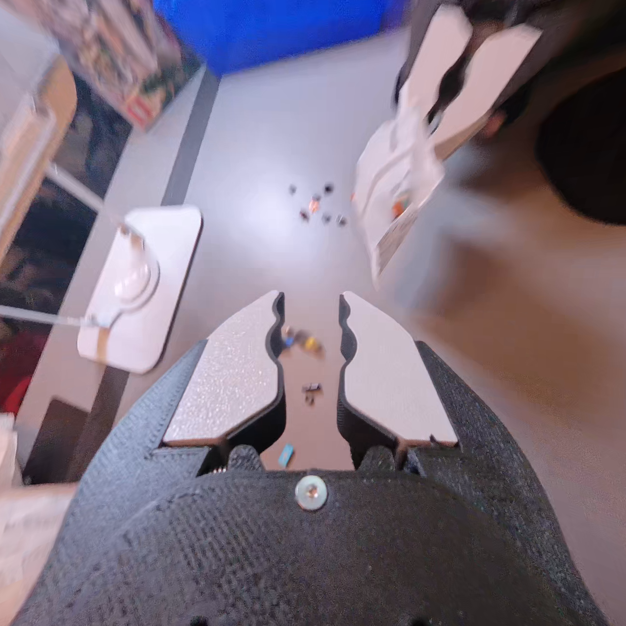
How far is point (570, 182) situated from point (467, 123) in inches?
4.01

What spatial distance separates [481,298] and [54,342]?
0.562m

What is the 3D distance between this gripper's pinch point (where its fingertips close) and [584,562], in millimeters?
226

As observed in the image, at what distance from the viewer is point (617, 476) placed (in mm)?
160

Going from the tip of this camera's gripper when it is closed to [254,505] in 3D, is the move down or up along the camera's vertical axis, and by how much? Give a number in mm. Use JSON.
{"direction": "down", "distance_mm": 44}

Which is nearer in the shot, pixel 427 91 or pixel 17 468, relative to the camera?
pixel 427 91

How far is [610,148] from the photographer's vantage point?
19.0cm

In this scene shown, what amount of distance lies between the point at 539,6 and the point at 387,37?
237 millimetres

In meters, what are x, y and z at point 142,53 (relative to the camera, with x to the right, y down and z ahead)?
(-0.259, -0.394, 0.399)

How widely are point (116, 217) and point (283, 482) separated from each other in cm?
41.3

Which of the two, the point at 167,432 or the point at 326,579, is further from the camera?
the point at 167,432

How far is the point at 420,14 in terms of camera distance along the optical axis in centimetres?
16.8

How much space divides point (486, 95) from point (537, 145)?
9.9cm

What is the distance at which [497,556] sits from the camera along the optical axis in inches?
1.67

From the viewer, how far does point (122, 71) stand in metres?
0.398

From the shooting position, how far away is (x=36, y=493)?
0.269m

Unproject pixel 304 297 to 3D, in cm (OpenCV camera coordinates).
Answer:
(-0.8, -1.6, 26.8)

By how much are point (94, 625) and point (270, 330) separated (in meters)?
0.074

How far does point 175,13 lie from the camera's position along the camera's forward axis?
0.340 m

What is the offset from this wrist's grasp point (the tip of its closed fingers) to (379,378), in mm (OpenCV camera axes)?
(20, 29, -65)

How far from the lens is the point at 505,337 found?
198 millimetres

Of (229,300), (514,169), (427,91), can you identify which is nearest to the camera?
(427,91)

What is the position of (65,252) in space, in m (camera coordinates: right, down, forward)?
(-1.576, -0.384, 1.669)

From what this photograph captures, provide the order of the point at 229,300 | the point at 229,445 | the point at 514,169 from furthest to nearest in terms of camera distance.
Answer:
the point at 229,300
the point at 514,169
the point at 229,445

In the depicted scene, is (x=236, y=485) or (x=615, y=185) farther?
(x=615, y=185)

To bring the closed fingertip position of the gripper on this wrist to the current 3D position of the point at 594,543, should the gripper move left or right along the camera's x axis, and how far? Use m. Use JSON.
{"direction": "right", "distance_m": 0.168}

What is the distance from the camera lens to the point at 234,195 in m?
0.343
